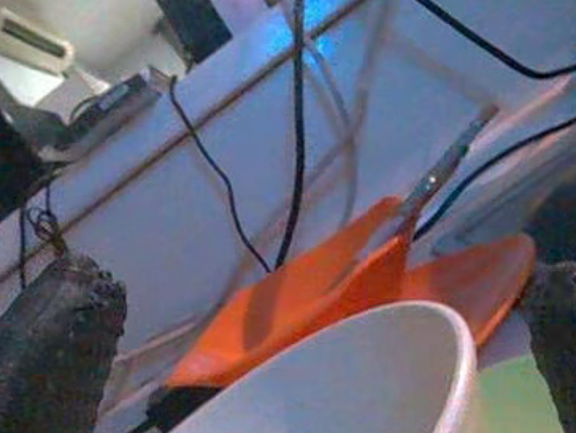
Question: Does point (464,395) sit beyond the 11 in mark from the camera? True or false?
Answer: False.

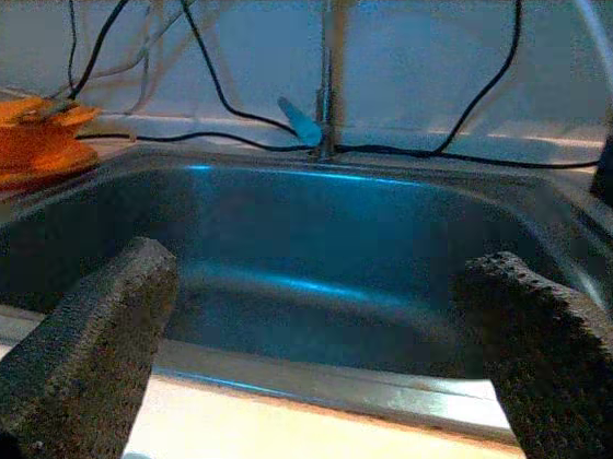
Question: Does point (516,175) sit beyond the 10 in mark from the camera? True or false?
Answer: True.

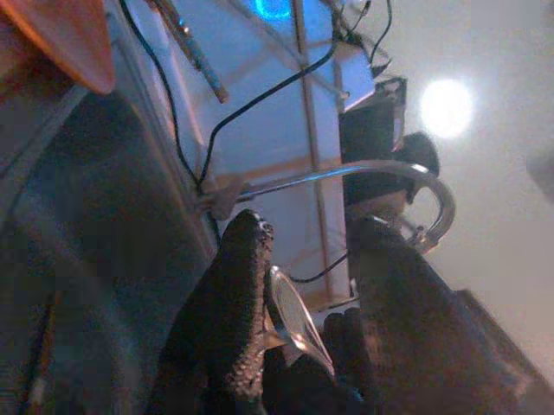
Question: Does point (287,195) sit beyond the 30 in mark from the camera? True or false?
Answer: False.

